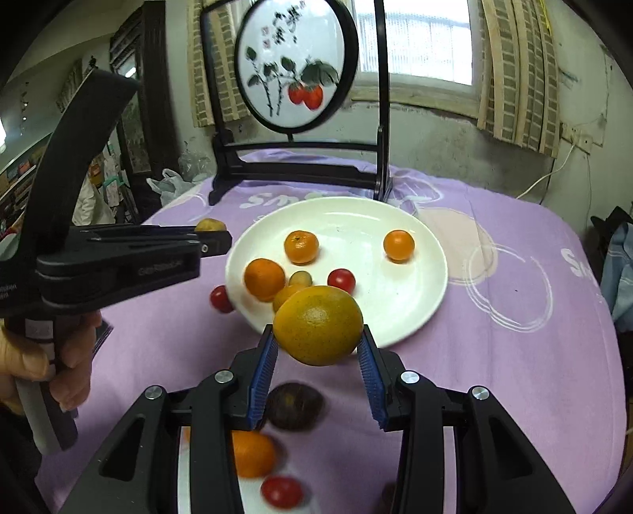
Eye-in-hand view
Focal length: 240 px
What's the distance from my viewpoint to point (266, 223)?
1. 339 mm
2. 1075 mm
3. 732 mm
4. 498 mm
1

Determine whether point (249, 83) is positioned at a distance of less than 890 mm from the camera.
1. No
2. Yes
2

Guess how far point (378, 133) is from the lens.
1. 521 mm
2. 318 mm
2

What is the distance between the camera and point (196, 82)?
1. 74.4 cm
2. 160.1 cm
1

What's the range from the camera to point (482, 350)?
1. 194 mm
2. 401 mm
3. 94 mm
1

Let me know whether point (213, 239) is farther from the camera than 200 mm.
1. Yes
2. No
2

